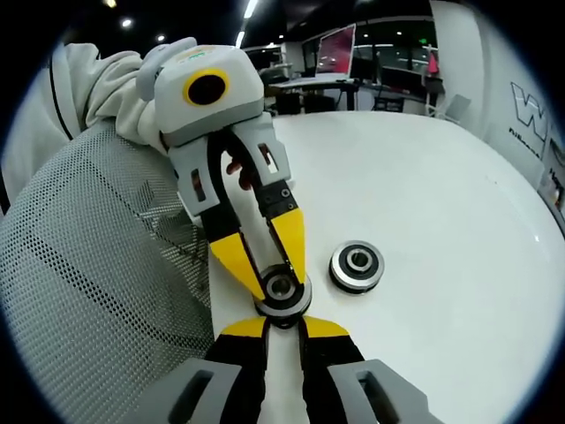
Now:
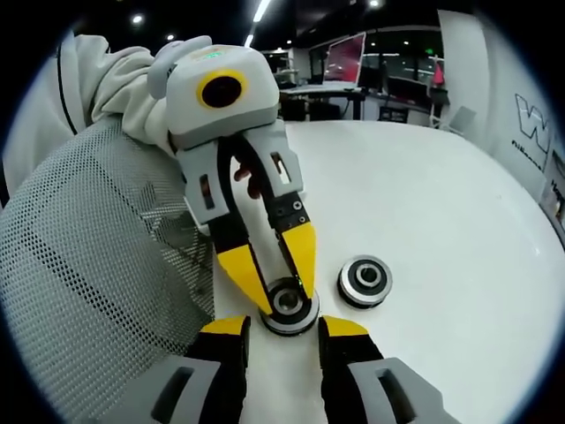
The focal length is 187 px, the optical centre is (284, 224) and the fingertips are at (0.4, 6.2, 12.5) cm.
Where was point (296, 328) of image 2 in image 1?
[289, 313]
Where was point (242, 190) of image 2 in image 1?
[234, 182]
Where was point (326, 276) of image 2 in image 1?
[317, 261]
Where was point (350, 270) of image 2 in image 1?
[340, 255]
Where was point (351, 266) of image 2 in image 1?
[342, 251]
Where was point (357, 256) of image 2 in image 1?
[347, 241]
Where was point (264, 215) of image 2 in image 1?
[255, 205]
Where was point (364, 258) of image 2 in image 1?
[354, 243]
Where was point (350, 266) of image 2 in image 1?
[340, 251]
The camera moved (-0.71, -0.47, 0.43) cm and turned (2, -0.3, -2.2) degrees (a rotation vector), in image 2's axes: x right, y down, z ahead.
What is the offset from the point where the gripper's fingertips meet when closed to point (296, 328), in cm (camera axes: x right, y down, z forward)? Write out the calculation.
In image 1: (289, 313)
Lens distortion: too large to triangulate
Depth by eye ≈ 10.6 cm
Right of the camera ≈ 0.8 cm
Down from the camera ≈ 6.7 cm
Offset = (right, down, depth) - fingertips = (0.8, 6.7, 10.6) - (0.4, 6.2, 12.5) = (0.4, 0.5, -1.9) cm
Between the fingers? yes
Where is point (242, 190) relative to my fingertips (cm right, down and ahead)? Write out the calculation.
In image 1: (234, 182)
Lens distortion: small
Corrected for the turn = (234, 182) rotated by (-2, 0.3, 2.2) degrees = (237, 187)
Shift in x = 237 - 242 = -5 px, too small to triangulate
Depth by eye ≈ 25.5 cm
Right of the camera ≈ -6.0 cm
Down from the camera ≈ -4.7 cm
Offset = (right, down, depth) - fingertips = (-6.0, -4.7, 25.5) - (0.4, 6.2, 12.5) = (-6.4, -10.9, 13.0) cm
Between the fingers? no
